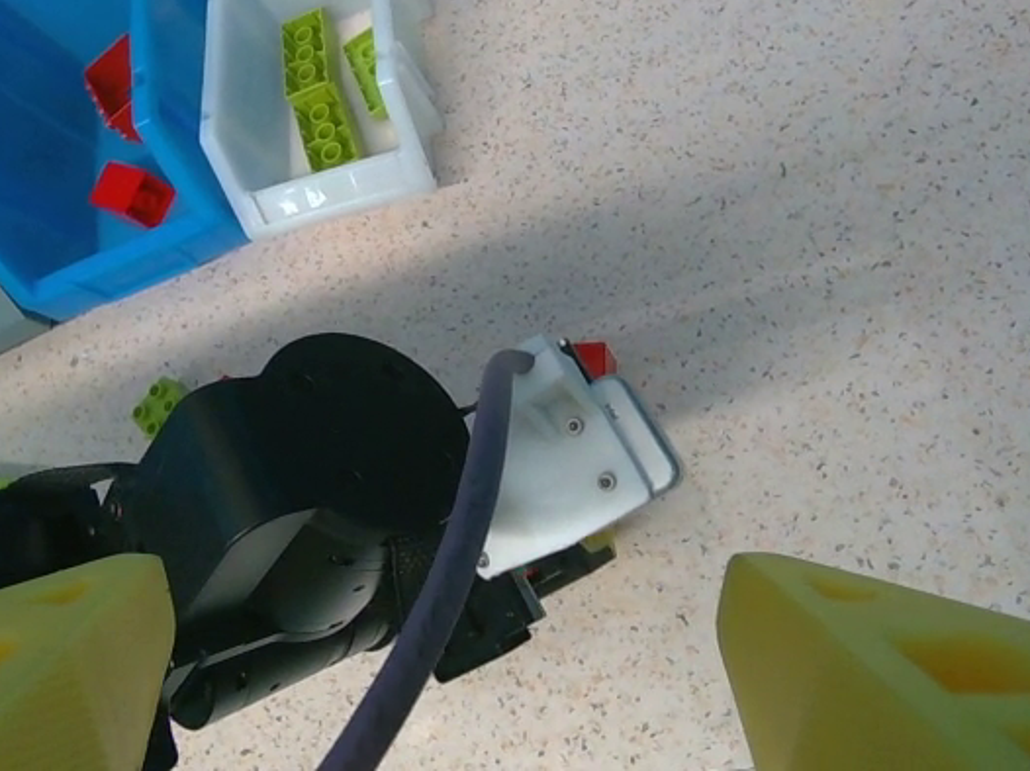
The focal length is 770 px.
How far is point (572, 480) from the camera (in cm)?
22.8
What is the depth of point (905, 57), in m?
0.37
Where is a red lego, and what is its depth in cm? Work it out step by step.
Position in the image: (130, 192)
Edge pixels: (99, 179), (168, 208)
Size in pixels = √((168 - 99)² + (208 - 179)²) = 75 px
Real size ≈ 4.8 cm
Depth = focal length · real size / size in pixels = 770 · 4.8 / 75 = 49.3 cm
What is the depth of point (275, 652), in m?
0.21
